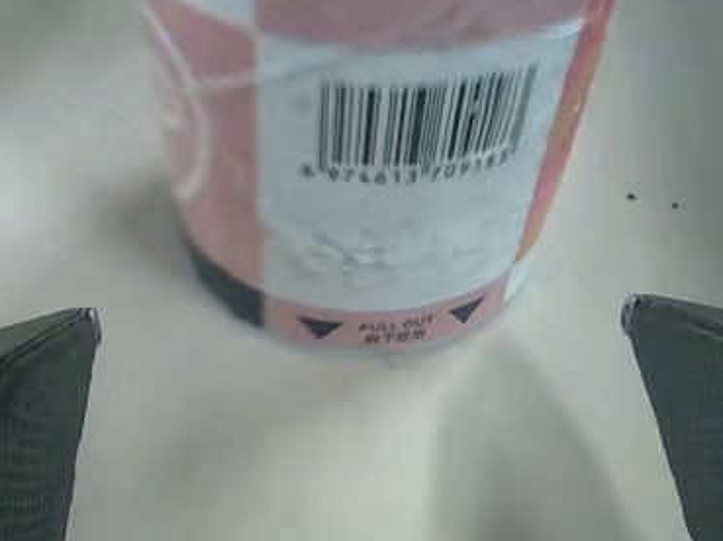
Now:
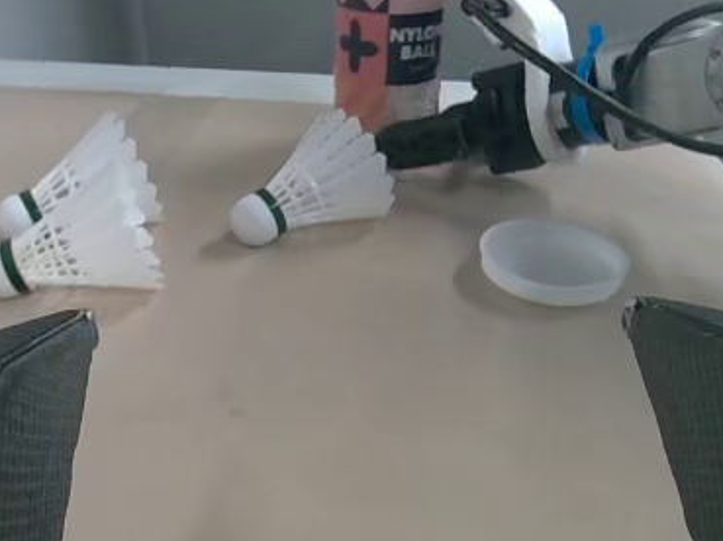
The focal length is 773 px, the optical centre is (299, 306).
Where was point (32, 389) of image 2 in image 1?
on the gripper
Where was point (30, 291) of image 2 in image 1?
out of view
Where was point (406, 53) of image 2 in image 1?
out of view
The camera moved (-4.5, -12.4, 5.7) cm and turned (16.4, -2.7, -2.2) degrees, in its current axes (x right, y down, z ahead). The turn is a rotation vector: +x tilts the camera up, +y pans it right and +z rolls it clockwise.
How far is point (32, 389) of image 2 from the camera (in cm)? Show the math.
In image 1: it moves with the camera, so can't triangulate
Estimated depth ≈ 7.8 cm
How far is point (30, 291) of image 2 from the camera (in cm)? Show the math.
In image 1: out of view, so can't triangulate
Estimated depth ≈ 33.7 cm
